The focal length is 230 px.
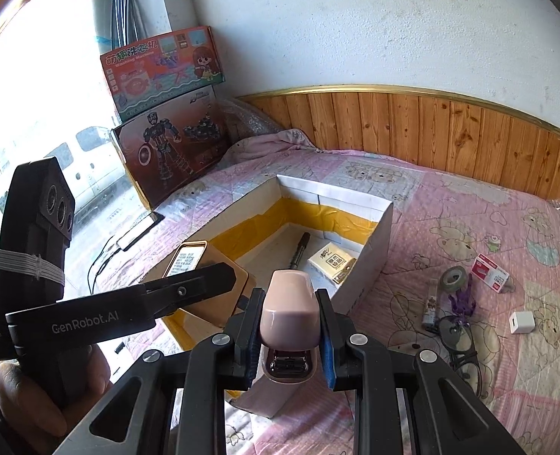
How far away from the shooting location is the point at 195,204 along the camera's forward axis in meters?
0.68

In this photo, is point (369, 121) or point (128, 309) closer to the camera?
point (128, 309)

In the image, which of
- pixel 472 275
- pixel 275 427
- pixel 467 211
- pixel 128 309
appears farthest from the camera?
pixel 467 211

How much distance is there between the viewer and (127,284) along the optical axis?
0.46 metres

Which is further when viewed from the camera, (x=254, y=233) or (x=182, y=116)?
(x=182, y=116)

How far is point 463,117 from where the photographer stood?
1.374 feet

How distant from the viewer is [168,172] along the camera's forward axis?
0.76 m

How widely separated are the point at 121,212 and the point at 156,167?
10.492ft

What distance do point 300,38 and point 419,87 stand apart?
0.40 m

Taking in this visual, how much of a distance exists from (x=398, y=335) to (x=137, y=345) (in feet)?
1.41

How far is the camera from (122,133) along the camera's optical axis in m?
0.58

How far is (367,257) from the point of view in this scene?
257 millimetres

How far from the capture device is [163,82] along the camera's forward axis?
65.0 centimetres

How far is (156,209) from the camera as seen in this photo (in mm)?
736

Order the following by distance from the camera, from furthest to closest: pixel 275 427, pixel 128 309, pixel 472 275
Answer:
pixel 472 275
pixel 275 427
pixel 128 309

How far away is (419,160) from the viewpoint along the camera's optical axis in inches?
23.07

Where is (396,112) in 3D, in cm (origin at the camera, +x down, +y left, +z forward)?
(-33.1, -32.6, 54.8)

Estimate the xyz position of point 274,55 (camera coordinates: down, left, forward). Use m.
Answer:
(-0.600, 0.026, 0.655)

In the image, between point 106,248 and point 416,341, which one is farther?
point 106,248

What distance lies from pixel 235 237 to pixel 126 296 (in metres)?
0.32

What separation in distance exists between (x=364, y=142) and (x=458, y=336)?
2.039 feet

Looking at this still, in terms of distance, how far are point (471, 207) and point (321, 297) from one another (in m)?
0.52

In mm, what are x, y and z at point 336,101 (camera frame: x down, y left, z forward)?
(-398, -174, 641)
